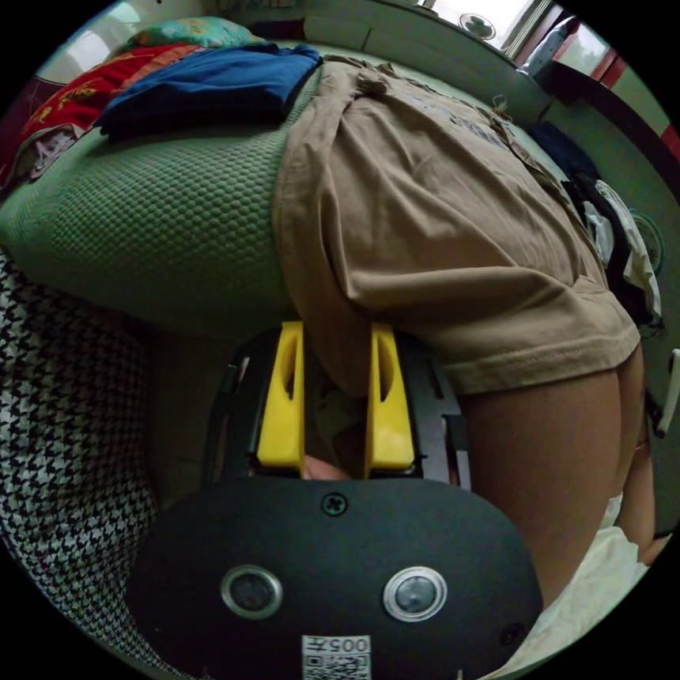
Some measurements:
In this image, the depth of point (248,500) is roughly 5cm.
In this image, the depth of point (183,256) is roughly 15cm.
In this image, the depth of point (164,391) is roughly 52cm.
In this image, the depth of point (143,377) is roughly 47cm.
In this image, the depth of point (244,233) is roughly 15cm.
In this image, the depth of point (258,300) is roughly 18cm.
